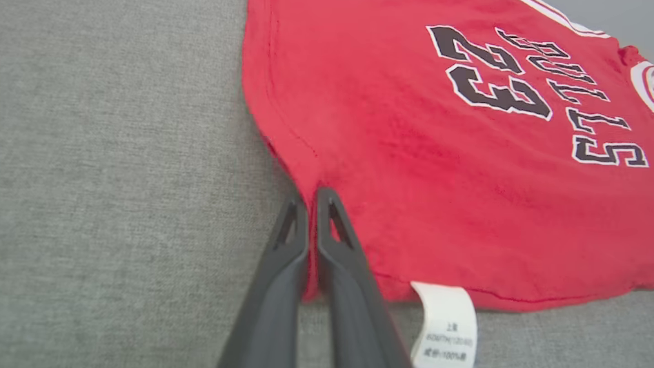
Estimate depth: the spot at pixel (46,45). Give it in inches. roughly 6.6 inches
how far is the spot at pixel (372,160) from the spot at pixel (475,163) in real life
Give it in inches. roughly 2.5 inches
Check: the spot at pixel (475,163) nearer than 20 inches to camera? yep
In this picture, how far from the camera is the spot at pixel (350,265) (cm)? roughly 7.7 centimeters
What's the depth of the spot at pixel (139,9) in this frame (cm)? roughly 20.1 centimeters
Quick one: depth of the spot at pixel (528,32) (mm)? roughly 326 millimeters
